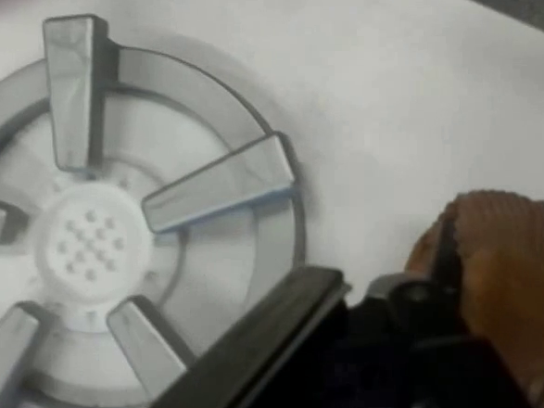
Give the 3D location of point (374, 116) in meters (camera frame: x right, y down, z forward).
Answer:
(0.036, -0.031, 0.236)

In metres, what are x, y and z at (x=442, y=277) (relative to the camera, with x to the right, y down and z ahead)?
(0.035, 0.015, 0.137)

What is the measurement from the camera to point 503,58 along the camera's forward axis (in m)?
0.23

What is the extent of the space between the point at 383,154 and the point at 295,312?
130 millimetres

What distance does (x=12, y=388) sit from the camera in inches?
9.26

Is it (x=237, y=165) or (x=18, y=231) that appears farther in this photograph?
(x=18, y=231)

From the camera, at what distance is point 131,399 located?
0.794ft

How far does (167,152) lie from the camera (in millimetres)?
244

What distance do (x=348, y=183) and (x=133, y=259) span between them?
0.08 metres

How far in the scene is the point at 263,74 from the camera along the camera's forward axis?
0.25m

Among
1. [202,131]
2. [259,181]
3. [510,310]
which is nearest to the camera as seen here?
[510,310]

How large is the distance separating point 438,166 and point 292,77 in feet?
0.20

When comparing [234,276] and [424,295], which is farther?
[234,276]

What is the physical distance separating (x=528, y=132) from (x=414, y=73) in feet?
0.15

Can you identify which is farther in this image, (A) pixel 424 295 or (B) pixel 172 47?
(B) pixel 172 47

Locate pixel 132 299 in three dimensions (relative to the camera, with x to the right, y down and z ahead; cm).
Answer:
(-4.2, 2.9, 22.2)

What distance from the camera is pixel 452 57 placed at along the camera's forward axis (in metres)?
0.23

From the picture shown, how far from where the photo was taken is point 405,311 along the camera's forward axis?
11.9 cm

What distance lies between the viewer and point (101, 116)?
23.8 centimetres

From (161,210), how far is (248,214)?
2.9 cm

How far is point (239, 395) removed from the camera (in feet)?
0.31

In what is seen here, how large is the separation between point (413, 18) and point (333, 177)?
2.51 inches

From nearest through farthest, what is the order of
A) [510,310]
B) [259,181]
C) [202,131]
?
[510,310] → [259,181] → [202,131]
